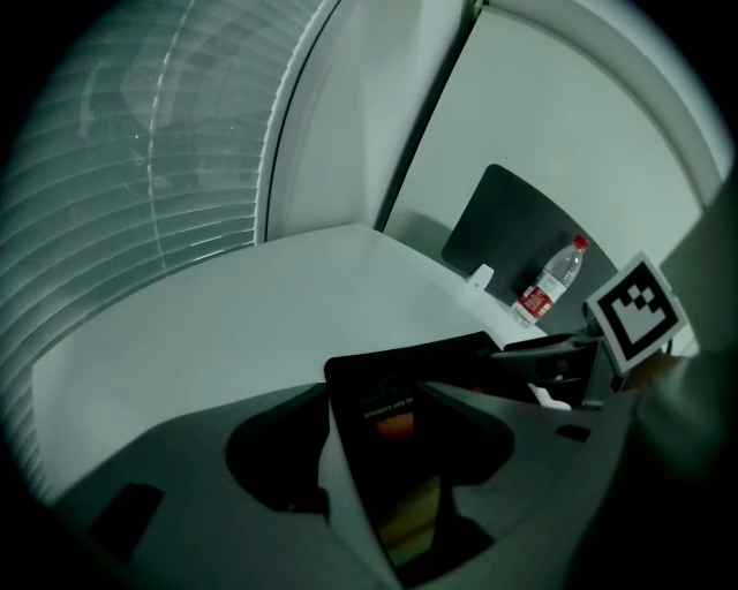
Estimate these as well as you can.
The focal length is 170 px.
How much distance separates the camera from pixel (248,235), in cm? 23.8 cm
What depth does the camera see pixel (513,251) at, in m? 0.306 m
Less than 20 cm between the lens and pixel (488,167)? no
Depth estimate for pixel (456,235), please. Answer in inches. 13.7 in
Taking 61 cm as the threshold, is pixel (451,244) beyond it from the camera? no
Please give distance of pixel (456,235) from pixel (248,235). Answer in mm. 400 mm
